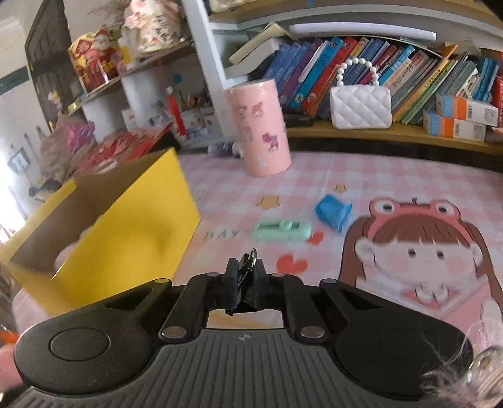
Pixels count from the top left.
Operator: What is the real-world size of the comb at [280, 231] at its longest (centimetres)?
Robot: 7.2 cm
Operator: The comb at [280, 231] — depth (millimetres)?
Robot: 269 mm
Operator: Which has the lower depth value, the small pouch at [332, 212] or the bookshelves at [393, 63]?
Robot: the small pouch
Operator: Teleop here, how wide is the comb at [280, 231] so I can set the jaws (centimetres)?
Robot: 2.5 cm
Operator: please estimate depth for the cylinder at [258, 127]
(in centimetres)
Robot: 36.5 cm
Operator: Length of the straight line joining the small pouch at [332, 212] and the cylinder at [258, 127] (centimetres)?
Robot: 18.7 cm
